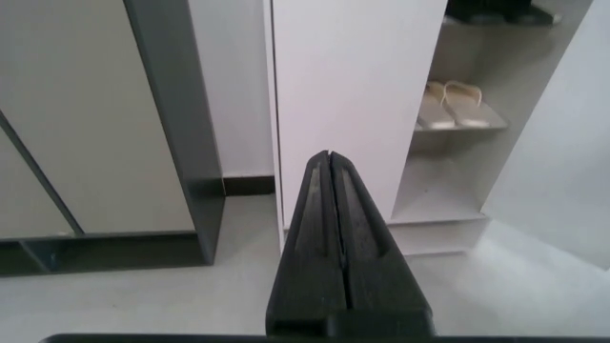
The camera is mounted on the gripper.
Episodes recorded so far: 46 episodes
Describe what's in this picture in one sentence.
A dark gripper points into a room with a pale floor, grey and white cabinets, and an open shelf unit on the right holding light-coloured slippers or sandals.
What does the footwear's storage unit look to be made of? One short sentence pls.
It looks like smooth white-finished board or panels.
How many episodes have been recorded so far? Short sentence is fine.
46 episodes have been recorded so far.
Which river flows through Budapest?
The Danube
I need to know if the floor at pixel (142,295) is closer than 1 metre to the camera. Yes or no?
Yes
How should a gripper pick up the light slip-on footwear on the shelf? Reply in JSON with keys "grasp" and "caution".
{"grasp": "pinch one shoe gently by its strap or side edge", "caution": "keep clear of the shelf above and the side panels while pulling it out"}
